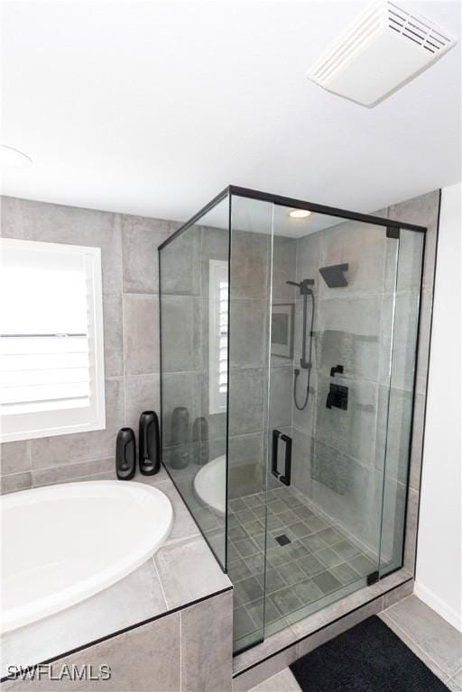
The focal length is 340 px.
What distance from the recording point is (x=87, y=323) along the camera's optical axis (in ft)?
7.16

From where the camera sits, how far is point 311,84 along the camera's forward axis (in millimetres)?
975

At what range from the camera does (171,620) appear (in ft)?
4.26

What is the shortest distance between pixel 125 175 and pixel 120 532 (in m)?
2.01

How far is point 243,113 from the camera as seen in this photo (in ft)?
3.71

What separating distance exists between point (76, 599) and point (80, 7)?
6.09 ft

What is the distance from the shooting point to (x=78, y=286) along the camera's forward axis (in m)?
2.14

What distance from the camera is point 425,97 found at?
3.42 ft

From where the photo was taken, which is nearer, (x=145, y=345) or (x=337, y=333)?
(x=337, y=333)

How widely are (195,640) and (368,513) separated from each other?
130 centimetres

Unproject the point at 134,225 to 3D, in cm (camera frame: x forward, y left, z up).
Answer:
(230, 66, 83)

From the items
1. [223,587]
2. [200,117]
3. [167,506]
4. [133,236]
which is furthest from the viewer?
[133,236]

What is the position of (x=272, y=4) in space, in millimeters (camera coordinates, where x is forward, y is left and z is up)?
(719, -90, 734)

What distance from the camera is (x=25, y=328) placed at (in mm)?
2018

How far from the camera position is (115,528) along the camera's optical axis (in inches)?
80.4

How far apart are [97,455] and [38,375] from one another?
680 millimetres

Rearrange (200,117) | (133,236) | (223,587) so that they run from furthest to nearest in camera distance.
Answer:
(133,236)
(223,587)
(200,117)

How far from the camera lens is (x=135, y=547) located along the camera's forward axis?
1837 mm

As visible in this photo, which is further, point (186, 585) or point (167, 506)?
point (167, 506)

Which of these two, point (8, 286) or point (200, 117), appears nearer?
point (200, 117)

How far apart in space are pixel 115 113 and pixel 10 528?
2188 mm

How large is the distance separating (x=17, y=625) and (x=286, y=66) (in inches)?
79.9

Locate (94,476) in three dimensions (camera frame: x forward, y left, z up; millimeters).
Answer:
(2305, 940, -897)
